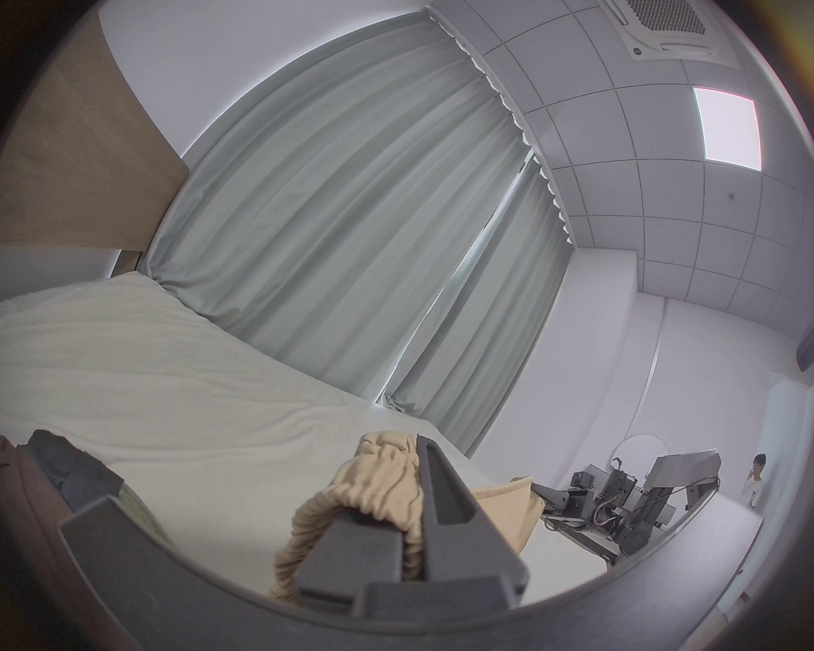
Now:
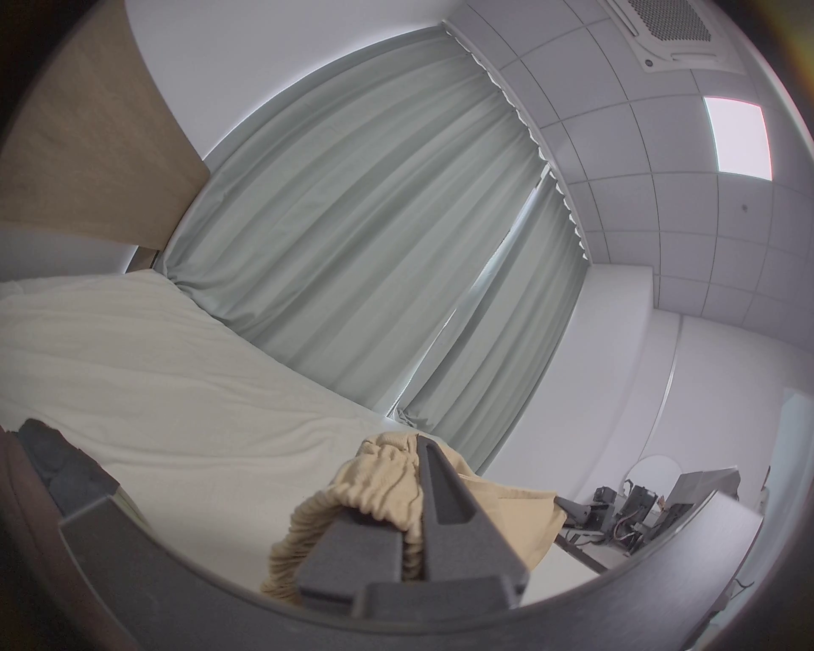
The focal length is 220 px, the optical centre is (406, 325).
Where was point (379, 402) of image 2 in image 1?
[366, 388]
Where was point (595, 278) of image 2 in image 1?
[579, 262]
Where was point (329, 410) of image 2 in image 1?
[317, 398]
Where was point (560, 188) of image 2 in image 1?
[544, 173]
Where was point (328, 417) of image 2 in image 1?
[317, 406]
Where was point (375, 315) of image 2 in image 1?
[359, 304]
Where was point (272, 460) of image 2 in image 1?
[263, 449]
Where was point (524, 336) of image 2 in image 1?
[508, 320]
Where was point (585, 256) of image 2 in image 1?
[569, 240]
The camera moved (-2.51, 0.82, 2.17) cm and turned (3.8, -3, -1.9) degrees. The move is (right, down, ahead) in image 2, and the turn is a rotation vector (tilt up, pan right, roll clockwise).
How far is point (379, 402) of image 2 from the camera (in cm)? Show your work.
In image 1: (366, 388)
Lens distortion: small
Without the rotation = (366, 388) rotated by (-3.8, 3, 1.9) degrees = (375, 402)
Shift in x = 375 - 379 = -4 px, too small to triangulate
Estimated depth ≈ 125.8 cm
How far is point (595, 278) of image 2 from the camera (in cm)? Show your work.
In image 1: (579, 262)
Lens distortion: too large to triangulate
Estimated depth ≈ 212.9 cm
